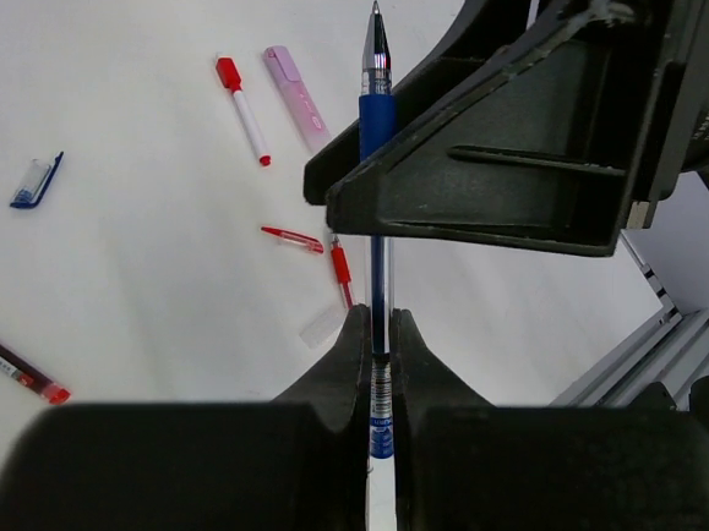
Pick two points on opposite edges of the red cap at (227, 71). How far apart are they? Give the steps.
True size ≈ 3.1 cm
Edge pixels: (220, 57), (236, 89)
Size in the image = √((236 − 220)² + (89 − 57)²) = 36 px
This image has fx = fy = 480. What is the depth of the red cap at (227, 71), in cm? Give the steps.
Distance = focal length × true size / size in the image = 480 × 3.1 / 36 = 41.3 cm
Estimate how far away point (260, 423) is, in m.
0.034
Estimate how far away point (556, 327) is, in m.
0.491
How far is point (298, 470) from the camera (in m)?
0.032
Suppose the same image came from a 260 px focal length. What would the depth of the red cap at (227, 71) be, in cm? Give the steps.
Distance = focal length × true size / size in the image = 260 × 3.1 / 36 = 22.4 cm
